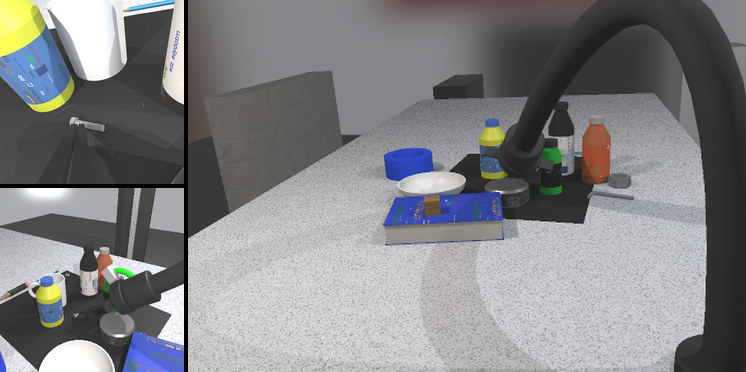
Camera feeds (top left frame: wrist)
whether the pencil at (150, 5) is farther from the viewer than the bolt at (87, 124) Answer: yes
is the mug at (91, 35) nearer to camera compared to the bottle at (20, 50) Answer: no
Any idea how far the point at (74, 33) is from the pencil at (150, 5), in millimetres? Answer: Straight line: 194 millimetres.
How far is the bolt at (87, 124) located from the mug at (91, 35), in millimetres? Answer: That's roughly 80 millimetres.
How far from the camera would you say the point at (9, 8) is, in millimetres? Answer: Roughly 98 millimetres from the viewpoint.
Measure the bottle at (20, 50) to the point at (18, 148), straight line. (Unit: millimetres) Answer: About 93 millimetres apart.
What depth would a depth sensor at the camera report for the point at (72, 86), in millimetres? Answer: It's about 173 millimetres away.
